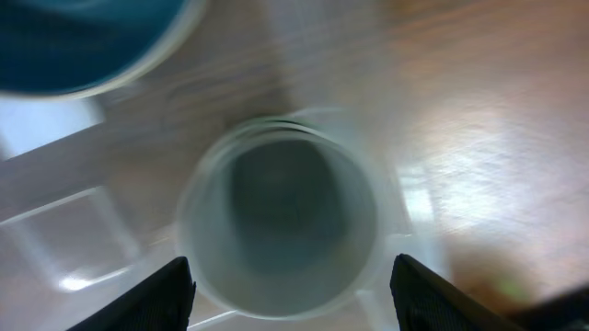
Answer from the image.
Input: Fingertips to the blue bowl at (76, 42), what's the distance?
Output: I'd put it at 0.202 m.
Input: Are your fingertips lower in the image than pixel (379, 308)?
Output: No.
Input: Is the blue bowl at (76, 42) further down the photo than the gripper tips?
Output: No.
